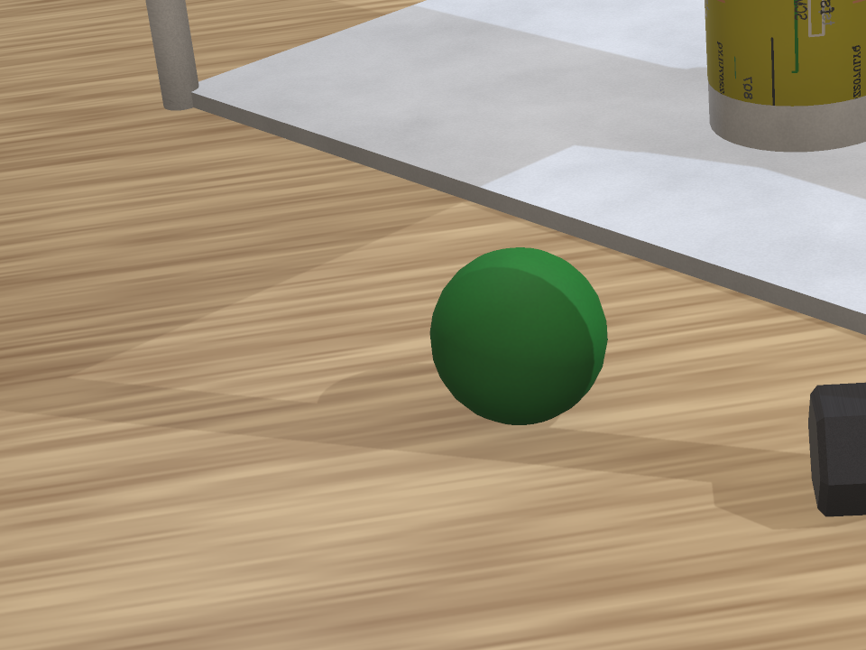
How far into the scene is the ball at pixel (519,336), counting from the camera?
A) 866 mm
B) 1673 mm
C) 3230 mm
D) 449 mm
D)
What's the distance between the ball at pixel (519,336) and the spot at pixel (660,486)?
A) 28 mm
B) 78 mm
C) 47 mm
D) 129 mm
C)
depth from camera for the spot at pixel (663,73)
A) 4778 mm
B) 1294 mm
C) 673 mm
D) 2486 mm
C)
Which has more distance from the camera: the spot at pixel (326,243) or the spot at pixel (660,486)?
A) the spot at pixel (660,486)
B) the spot at pixel (326,243)
B)
From where the camera sits, does the spot at pixel (498,230) lie nearer than the spot at pixel (142,49)?
A) No
B) Yes
B)
Give me the depth of the spot at pixel (496,90).
A) 158 mm
B) 675 mm
C) 256 mm
D) 416 mm
B)
